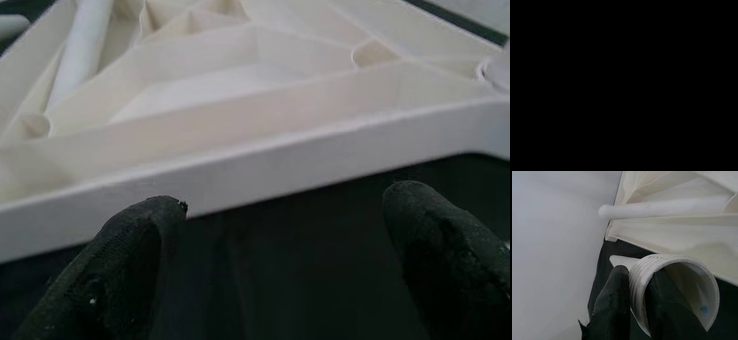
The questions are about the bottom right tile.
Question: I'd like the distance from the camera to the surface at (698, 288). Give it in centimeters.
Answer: 9.2 centimeters

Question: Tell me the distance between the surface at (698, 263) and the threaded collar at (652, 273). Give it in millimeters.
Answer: 28 millimeters

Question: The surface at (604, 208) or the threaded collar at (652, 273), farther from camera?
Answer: The surface at (604, 208)

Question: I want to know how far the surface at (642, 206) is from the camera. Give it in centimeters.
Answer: 23.9 centimeters

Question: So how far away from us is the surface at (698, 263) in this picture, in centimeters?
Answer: 7.7 centimeters

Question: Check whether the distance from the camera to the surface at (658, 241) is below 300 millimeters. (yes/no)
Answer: Yes

